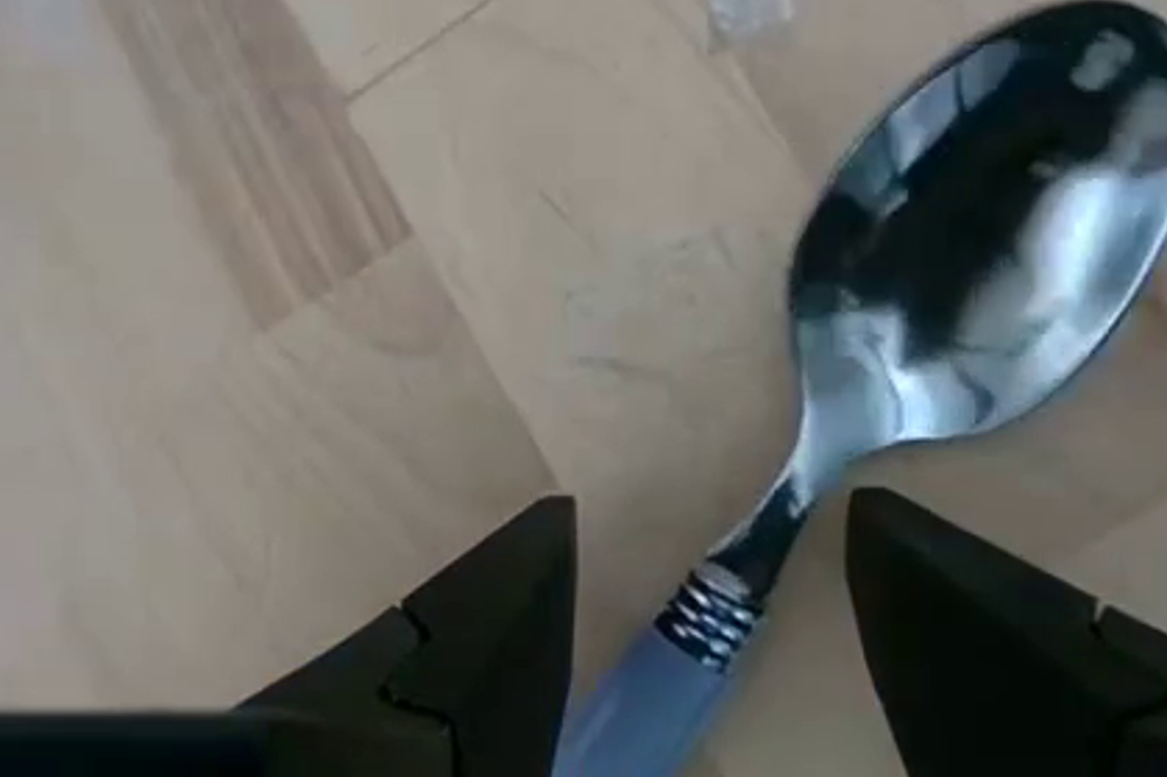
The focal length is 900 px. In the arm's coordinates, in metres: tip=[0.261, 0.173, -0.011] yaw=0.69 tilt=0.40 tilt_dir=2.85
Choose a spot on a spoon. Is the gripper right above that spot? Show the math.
Spoon: pixel (987, 232)
Where the gripper would land: (705, 523)
Gap right in the picture ~ 0.030 m
Gap up in the picture ~ 0.033 m
Picture right, in the arm's axes = (cos(yaw), sin(yaw)) = (cos(0.69), sin(0.69)) = (0.771, 0.637)
Picture up, in the arm's axes = (-sin(yaw), cos(yaw)) = (-0.637, 0.771)
Move = gap right * picture right + gap up * picture up = 0.030 * (0.771, 0.637) + 0.033 * (-0.637, 0.771) = (0.002, 0.045) m
Target = tip + move = (0.261, 0.173) + (0.002, 0.045) = (0.263, 0.218) m
Length of the move = sqrt(0.002**2 + 0.045**2) = 0.045 m
Lined up (within 0.02 m)? 0.045 >= 0.02, so no
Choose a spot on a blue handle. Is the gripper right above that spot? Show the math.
Blue handle: pixel (633, 731)
Where the gripper would land: (705, 523)
Gap right in the picture ~ -0.007 m
Gap up in the picture ~ -0.023 m
Picture right, in the arm's axes = (cos(yaw), sin(yaw)) = (cos(0.69), sin(0.69)) = (0.771, 0.637)
Picture up, in the arm's axes = (-sin(yaw), cos(yaw)) = (-0.637, 0.771)
Move = gap right * picture right + gap up * picture up = -0.007 * (0.771, 0.637) + (-0.023) * (-0.637, 0.771) = (0.009, -0.022) m
Target = tip + move = (0.261, 0.173) + (0.009, -0.022) = (0.270, 0.151) m
Length of the move = sqrt(0.009**2 + (-0.022)**2) = 0.024 m
Lined up (within 0.02 m)? 0.024 >= 0.02, so no
